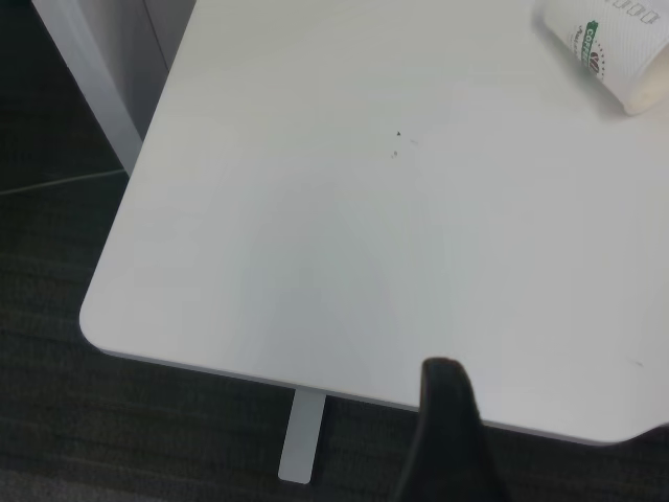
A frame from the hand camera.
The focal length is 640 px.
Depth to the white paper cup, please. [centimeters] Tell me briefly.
Estimated at 53.4 cm.
